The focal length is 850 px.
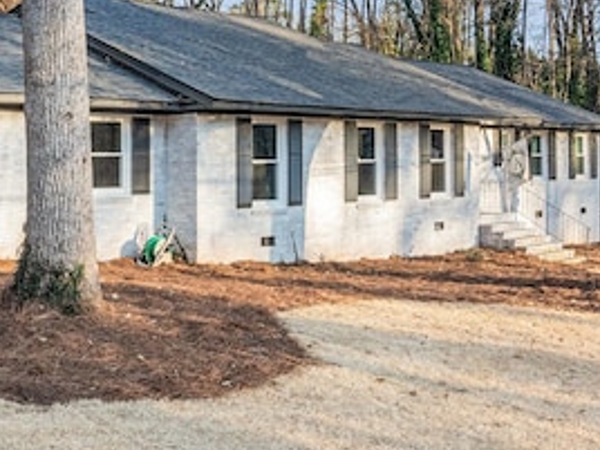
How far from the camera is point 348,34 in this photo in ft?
115

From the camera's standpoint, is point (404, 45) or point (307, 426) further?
point (404, 45)

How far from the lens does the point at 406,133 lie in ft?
53.0

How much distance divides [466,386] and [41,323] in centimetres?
336

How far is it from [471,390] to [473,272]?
736 cm

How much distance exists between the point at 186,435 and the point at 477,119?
1344 cm

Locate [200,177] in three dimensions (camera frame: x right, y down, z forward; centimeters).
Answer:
(-152, -72, 1280)

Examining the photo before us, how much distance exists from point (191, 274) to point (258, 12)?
2543 cm

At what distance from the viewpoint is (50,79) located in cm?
693

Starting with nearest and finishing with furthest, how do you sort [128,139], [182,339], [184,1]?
[182,339], [128,139], [184,1]

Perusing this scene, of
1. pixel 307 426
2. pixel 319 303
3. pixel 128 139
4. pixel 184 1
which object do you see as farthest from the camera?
pixel 184 1

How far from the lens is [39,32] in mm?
6923

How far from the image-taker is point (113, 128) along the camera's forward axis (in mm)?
12782

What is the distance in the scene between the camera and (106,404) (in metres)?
5.60

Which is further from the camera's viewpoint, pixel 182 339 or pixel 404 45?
pixel 404 45

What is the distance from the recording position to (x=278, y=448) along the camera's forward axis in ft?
16.3

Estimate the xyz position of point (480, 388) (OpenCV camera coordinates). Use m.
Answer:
(1.31, 1.20, 6.70)

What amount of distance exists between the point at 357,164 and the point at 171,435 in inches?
412

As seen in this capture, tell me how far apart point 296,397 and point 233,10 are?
3073 centimetres

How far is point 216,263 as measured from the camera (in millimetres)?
13034

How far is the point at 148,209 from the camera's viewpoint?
13169 millimetres

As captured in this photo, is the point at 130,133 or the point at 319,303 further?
the point at 130,133

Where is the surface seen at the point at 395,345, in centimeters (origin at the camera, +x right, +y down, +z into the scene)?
(84, 109, 808)
